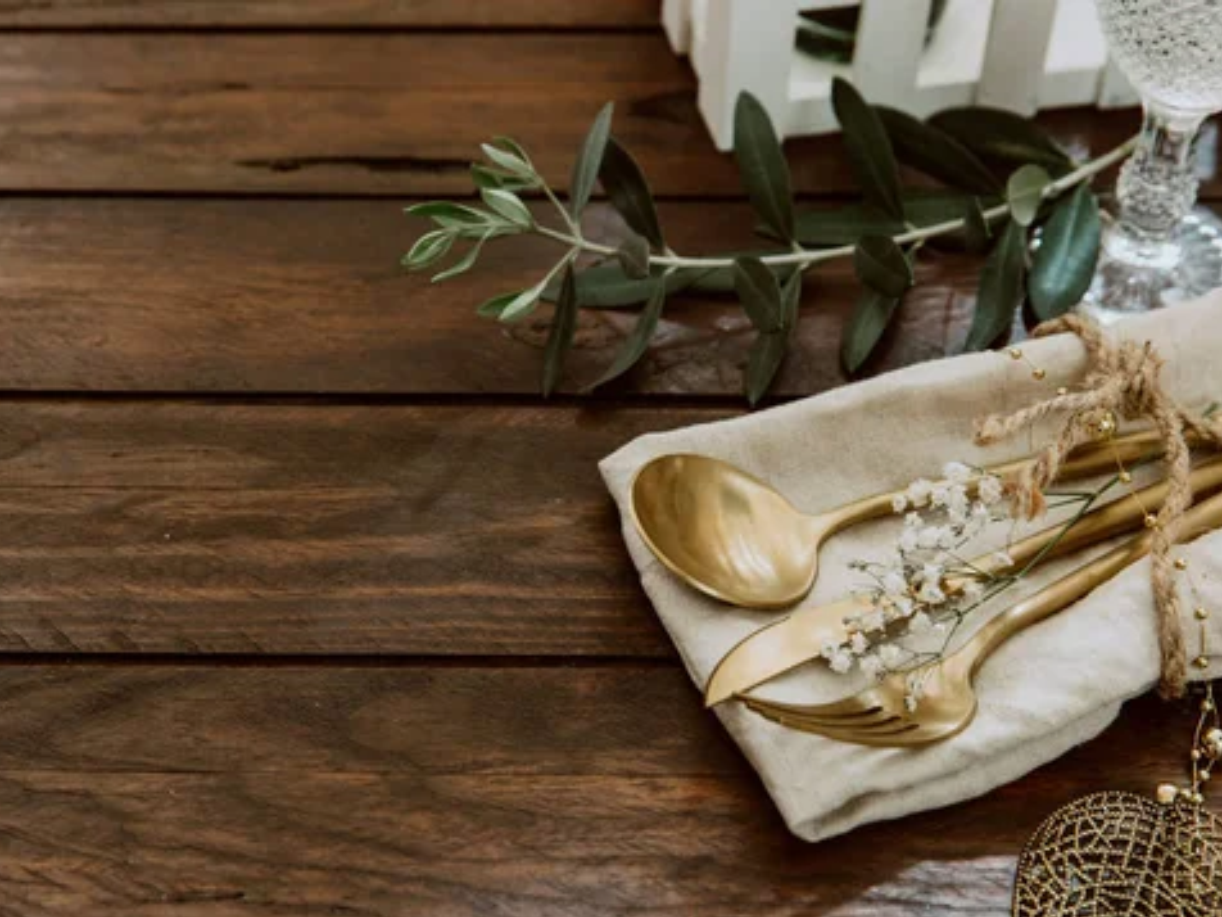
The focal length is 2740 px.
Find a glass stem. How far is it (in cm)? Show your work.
Location: (1159, 183)
Endpoints: (1138, 258), (1174, 111)
Size in pixels = sqrt((1174 - 1138)**2 + (258 - 111)**2) = 151 px
Actual size ~ 5.3 cm
Distance from the camera = focal length * actual size / size in pixels = 2740 * 5.3 / 151 = 96.2 cm
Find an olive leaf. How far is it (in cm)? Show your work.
Location: (763, 168)
Endpoints: (743, 93), (784, 240)
Size in pixels = sqrt((784 - 743)**2 + (240 - 93)**2) = 153 px
Actual size ~ 5.4 cm
Distance from the camera = focal length * actual size / size in pixels = 2740 * 5.4 / 153 = 96.7 cm
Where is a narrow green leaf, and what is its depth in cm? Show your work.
Location: (643, 288)
Endpoints: (545, 294), (732, 278)
Size in pixels = sqrt((732 - 545)**2 + (294 - 278)**2) = 188 px
Actual size ~ 6.6 cm
Distance from the camera = focal length * actual size / size in pixels = 2740 * 6.6 / 188 = 96.2 cm
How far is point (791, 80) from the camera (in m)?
1.057
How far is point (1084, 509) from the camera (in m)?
0.854
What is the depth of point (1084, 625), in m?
0.842
